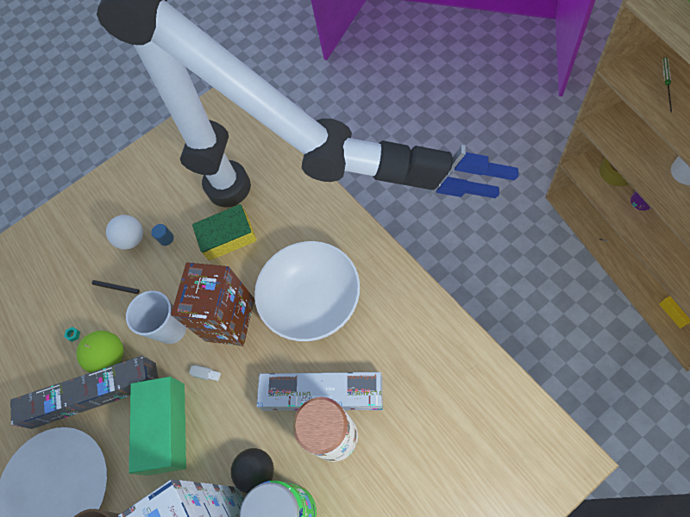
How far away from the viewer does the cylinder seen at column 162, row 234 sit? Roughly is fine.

about 90cm

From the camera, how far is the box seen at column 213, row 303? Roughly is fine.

about 73cm

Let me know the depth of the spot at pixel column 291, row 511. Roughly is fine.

about 62cm

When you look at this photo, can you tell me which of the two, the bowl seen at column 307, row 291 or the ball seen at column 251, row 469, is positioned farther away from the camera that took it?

the bowl

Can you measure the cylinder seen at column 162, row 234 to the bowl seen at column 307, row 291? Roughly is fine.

about 26cm

